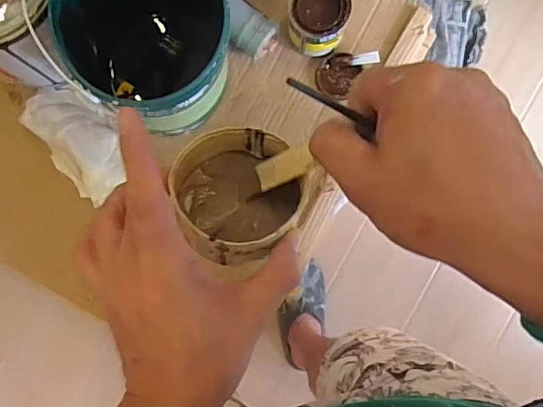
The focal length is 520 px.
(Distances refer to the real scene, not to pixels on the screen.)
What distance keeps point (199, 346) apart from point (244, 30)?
0.469 meters

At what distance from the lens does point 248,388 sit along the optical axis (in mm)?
1161

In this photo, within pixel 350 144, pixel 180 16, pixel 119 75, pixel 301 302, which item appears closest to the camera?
pixel 350 144

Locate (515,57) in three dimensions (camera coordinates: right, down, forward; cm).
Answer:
(56.1, -34.0, 127.8)

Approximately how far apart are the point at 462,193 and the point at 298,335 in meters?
0.951

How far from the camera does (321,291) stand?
47.74 inches

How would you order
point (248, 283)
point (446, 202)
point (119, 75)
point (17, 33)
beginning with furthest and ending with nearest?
1. point (119, 75)
2. point (17, 33)
3. point (248, 283)
4. point (446, 202)

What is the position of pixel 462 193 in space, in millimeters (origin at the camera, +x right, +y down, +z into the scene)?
(81, -4, 232)

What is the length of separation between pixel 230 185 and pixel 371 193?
131 millimetres

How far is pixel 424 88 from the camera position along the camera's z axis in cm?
24.3

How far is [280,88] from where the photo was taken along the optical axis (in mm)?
694

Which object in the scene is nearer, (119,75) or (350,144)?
(350,144)

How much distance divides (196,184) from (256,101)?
358mm

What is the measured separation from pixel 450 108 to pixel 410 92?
1.9 cm

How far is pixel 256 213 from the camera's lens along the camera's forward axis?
35.9cm

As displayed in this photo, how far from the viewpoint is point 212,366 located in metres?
0.283

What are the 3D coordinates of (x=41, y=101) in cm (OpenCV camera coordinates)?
(-28.9, -12.9, 63.2)

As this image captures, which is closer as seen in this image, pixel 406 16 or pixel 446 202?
pixel 446 202

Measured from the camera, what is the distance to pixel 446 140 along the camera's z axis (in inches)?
9.27

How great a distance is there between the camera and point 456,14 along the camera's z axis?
121.1cm

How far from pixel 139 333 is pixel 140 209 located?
0.232 ft

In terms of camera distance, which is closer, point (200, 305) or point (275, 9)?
point (200, 305)

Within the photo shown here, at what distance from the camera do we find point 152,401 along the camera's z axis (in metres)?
0.280
